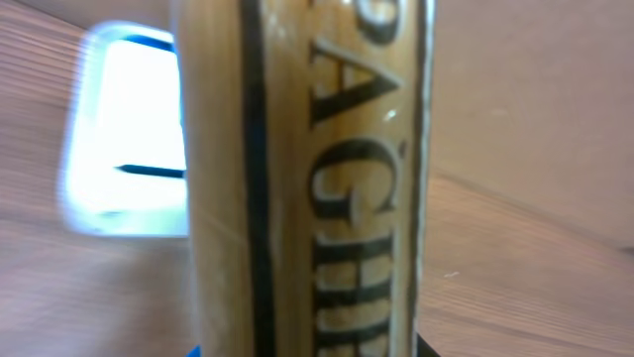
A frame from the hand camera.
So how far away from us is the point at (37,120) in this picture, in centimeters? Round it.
24 cm.

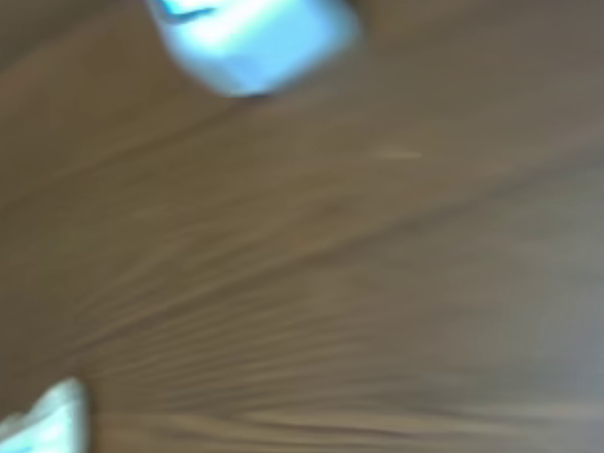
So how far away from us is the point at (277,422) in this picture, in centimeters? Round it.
37 cm.

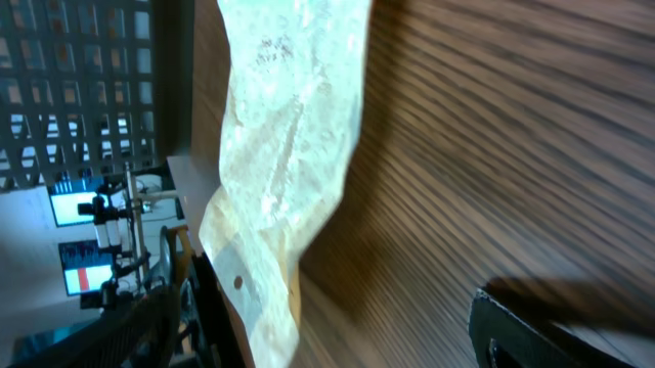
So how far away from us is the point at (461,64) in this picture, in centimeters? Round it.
10 cm.

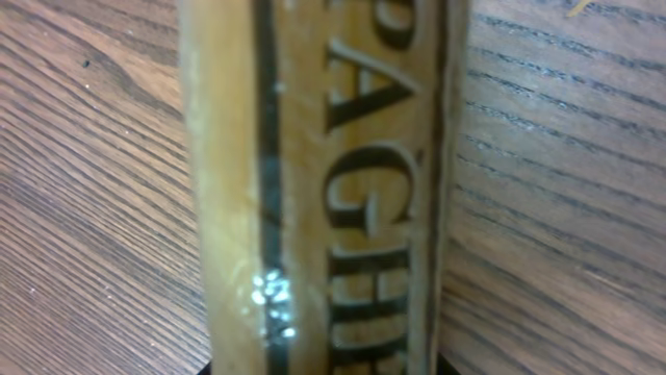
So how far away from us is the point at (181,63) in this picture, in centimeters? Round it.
12 cm.

